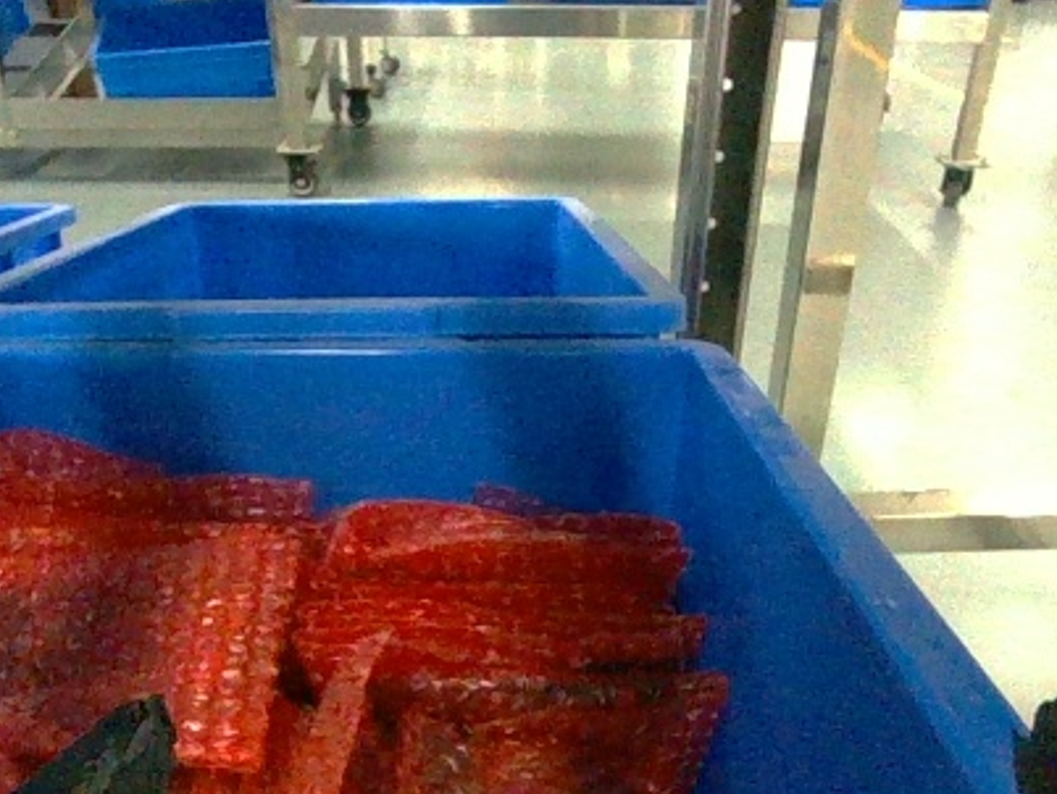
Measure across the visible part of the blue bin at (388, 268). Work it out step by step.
Physical size ≈ 35.3 cm
Edges: (16, 273), (647, 266)
Size in pixels = √((647 - 16)² + (273 - 266)²) = 631 px
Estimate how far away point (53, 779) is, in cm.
8.3
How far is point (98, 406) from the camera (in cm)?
47.6
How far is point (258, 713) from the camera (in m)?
0.334
